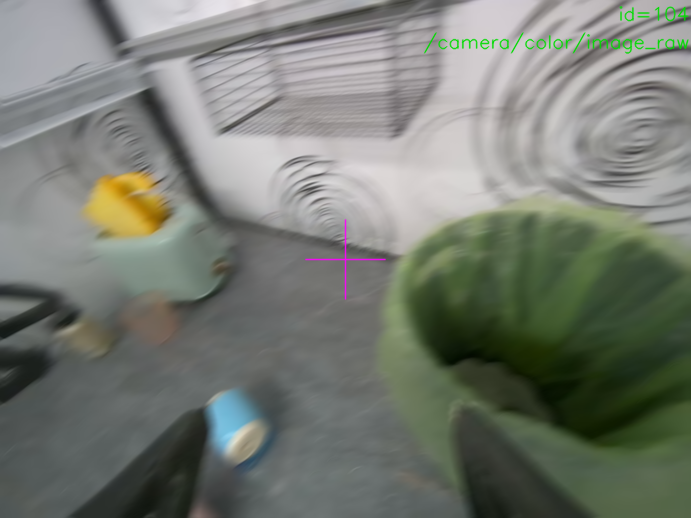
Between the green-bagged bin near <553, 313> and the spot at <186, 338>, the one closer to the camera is the green-bagged bin near <553, 313>.
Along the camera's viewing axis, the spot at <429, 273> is 280mm out.
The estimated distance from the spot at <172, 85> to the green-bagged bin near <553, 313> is 807mm.
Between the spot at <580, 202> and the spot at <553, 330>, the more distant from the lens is the spot at <580, 202>.
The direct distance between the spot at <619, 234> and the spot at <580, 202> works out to 230mm.
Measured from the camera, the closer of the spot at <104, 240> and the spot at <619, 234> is the spot at <619, 234>.
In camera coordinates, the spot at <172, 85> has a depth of 638mm.
